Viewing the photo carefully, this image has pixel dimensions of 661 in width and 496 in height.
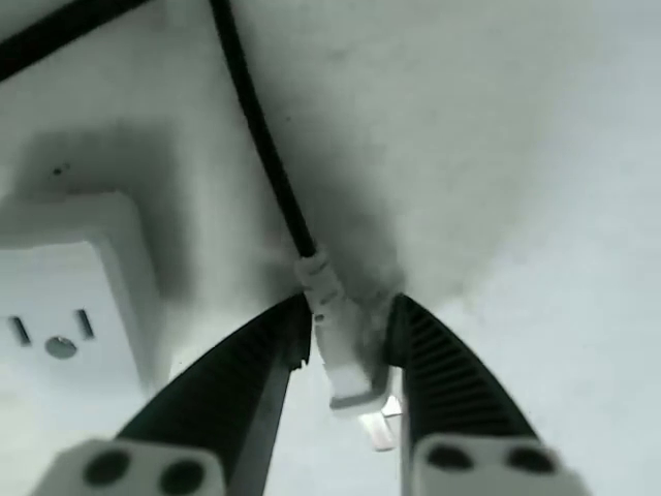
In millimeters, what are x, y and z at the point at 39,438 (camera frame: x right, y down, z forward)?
(-80, 51, 124)

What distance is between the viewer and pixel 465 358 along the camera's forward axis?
9.8 centimetres

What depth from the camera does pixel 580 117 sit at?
0.102m

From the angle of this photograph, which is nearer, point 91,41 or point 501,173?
point 91,41

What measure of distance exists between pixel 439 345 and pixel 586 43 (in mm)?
69

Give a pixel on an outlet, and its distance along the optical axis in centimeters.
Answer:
[62,300], 8.4 centimeters

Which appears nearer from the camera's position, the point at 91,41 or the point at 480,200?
the point at 91,41

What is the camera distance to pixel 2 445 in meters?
0.123

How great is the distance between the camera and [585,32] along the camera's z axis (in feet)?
0.308

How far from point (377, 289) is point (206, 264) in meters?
0.041

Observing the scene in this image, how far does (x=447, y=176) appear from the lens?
0.341 ft

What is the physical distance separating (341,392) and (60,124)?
0.079 metres

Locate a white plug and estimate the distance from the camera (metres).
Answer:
(341, 346), 0.100 metres

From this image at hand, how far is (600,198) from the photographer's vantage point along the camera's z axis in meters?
0.111

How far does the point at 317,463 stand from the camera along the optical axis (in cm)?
14.0

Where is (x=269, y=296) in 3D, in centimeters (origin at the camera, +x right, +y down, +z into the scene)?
(-1.7, 1.2, 11.2)

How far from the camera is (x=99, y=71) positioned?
8.7cm

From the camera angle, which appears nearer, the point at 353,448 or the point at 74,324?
the point at 74,324

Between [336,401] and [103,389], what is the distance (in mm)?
48
